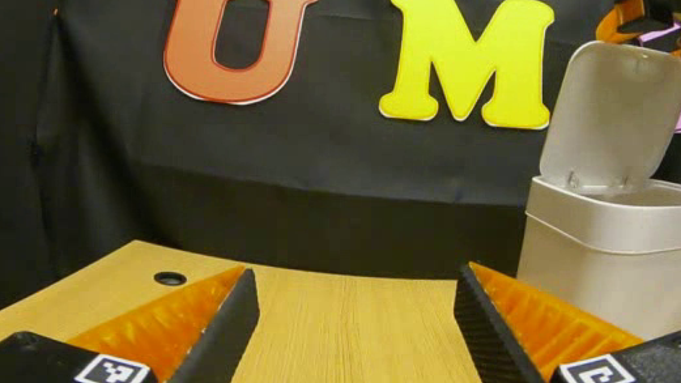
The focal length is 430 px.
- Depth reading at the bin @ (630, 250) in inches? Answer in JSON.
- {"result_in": 10.5}
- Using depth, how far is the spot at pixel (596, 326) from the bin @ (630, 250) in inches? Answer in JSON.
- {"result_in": 8.8}
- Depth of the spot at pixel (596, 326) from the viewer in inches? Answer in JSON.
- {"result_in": 3.9}
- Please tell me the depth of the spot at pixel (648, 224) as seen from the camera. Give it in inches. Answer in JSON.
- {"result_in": 10.1}
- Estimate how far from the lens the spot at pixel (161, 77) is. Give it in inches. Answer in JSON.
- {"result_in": 28.1}
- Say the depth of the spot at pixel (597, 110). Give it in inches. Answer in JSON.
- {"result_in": 15.8}
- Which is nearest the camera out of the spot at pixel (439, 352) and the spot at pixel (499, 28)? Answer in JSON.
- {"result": "spot at pixel (439, 352)"}
